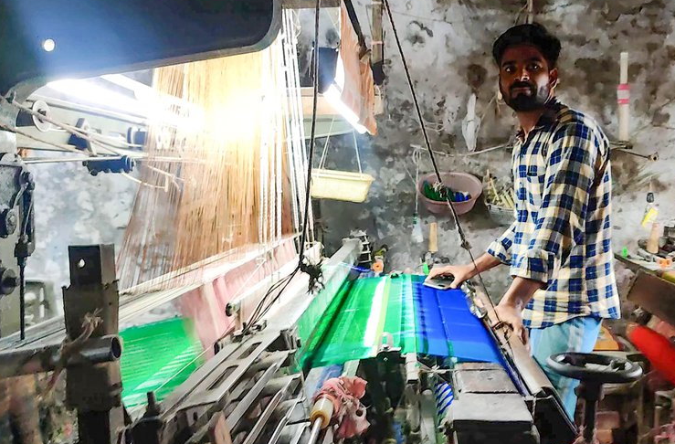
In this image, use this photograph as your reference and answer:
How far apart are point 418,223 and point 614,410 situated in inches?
79.8

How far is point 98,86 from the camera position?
1.79 m

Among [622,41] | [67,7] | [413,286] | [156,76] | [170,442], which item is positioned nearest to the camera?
[170,442]

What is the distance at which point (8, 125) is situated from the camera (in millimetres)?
1005

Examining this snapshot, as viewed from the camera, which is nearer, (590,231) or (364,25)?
(590,231)

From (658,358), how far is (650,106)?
2214 mm

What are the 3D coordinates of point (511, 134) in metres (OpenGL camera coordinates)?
(1.46, 0.74, -4.47)

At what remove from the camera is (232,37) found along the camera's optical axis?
1.02 metres

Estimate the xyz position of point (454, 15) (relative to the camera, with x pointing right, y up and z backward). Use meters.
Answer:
(0.97, 1.72, -4.40)

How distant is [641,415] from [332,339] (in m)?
2.54

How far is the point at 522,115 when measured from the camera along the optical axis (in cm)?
190

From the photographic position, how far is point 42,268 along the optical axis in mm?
4238

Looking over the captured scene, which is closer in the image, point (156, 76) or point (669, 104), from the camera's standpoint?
point (156, 76)

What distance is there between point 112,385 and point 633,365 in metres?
1.10

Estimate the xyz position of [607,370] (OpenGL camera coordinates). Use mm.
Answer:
(598, -329, -1173)

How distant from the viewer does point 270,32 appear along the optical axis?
1009mm

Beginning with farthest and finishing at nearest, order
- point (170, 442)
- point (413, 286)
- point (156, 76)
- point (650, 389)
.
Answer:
point (650, 389)
point (413, 286)
point (156, 76)
point (170, 442)

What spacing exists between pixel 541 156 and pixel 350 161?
118 inches

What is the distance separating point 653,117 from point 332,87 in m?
3.58

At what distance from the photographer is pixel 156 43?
1.05m

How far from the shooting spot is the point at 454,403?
4.01ft

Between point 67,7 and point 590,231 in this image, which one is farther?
point 590,231

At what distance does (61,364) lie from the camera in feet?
2.36
